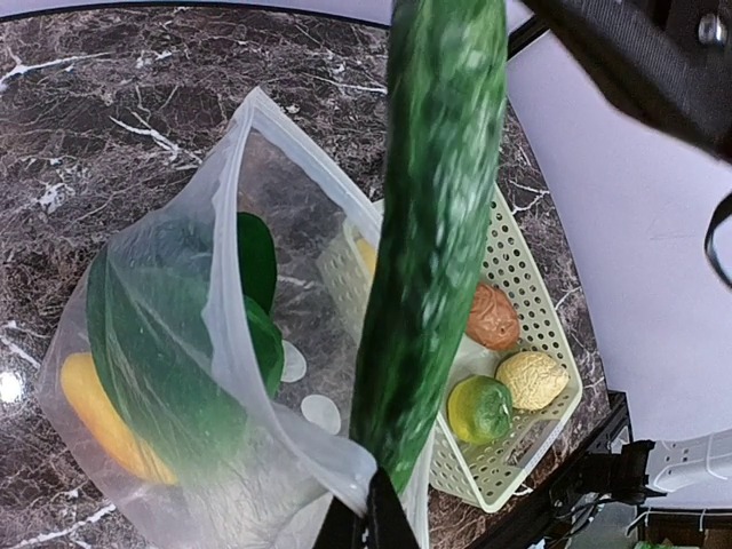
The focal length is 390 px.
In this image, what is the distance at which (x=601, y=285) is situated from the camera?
63.3cm

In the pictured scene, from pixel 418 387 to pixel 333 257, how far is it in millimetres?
270

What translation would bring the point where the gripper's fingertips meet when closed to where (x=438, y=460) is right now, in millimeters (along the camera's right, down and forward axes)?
(73, 115, 236)

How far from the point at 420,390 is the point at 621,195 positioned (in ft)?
2.23

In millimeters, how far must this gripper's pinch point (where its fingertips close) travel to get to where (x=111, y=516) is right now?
269

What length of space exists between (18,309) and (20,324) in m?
0.01

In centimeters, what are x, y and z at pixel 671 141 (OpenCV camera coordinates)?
(51.9, -22.1, 47.3)

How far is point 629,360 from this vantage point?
60.0 centimetres

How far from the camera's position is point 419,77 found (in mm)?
70

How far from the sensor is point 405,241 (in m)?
0.08

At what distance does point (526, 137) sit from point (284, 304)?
62.2 centimetres

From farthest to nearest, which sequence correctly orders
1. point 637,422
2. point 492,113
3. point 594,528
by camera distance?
point 637,422 > point 594,528 > point 492,113

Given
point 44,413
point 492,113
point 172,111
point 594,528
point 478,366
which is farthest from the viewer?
point 594,528

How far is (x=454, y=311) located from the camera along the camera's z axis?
8.5 centimetres

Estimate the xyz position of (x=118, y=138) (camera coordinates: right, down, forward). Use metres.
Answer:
(-0.218, -0.126, 0.300)

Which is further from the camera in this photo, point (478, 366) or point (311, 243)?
point (478, 366)

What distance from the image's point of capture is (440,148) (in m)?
0.07

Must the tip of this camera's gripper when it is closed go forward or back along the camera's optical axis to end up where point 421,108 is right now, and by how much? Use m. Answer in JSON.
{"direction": "back", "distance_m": 0.021}

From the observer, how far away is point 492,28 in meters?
0.07

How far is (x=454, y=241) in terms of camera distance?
0.08m

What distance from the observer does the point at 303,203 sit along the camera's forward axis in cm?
37.3

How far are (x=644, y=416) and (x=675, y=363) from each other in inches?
5.06

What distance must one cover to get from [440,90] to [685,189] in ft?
2.18

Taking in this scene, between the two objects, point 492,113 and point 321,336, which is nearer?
point 492,113

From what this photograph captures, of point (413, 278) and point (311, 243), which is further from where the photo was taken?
point (311, 243)

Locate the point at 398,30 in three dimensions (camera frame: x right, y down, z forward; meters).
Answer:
(0.009, -0.050, 0.069)

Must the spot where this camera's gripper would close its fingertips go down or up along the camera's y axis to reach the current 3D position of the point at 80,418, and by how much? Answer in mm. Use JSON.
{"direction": "down", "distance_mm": 45}
